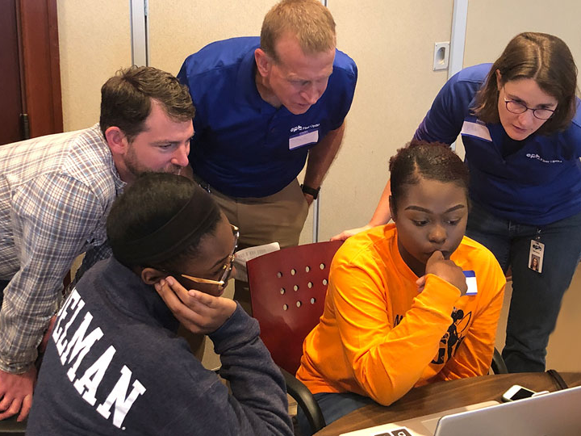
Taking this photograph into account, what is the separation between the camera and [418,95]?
11.3 feet

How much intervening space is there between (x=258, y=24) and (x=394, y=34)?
742 mm

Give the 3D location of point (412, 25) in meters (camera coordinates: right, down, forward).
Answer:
(0.60, -0.95, 3.29)

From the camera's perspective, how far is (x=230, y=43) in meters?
2.25

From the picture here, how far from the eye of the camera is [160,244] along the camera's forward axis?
43.1 inches

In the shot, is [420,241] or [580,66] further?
[580,66]

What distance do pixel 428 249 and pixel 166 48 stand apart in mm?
1614

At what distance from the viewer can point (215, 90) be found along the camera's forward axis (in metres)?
2.16

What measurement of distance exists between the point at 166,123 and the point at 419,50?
1984 millimetres

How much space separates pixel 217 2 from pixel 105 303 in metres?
1.97

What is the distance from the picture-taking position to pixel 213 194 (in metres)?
2.42

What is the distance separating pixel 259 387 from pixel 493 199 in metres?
1.31

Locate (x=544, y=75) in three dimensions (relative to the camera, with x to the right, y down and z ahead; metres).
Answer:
(0.70, -0.39, 1.84)

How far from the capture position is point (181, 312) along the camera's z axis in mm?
1138

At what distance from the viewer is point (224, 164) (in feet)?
7.57

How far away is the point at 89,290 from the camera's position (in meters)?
1.15

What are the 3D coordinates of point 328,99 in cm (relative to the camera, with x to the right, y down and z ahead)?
(13, -41, 233)

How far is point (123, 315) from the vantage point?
3.57 feet

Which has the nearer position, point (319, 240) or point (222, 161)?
point (222, 161)

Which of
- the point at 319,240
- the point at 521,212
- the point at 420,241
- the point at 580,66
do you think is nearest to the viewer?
the point at 420,241

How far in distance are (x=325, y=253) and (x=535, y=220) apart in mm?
753

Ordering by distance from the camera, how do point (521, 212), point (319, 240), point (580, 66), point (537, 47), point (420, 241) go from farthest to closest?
1. point (580, 66)
2. point (319, 240)
3. point (521, 212)
4. point (537, 47)
5. point (420, 241)

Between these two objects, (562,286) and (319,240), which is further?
(319,240)
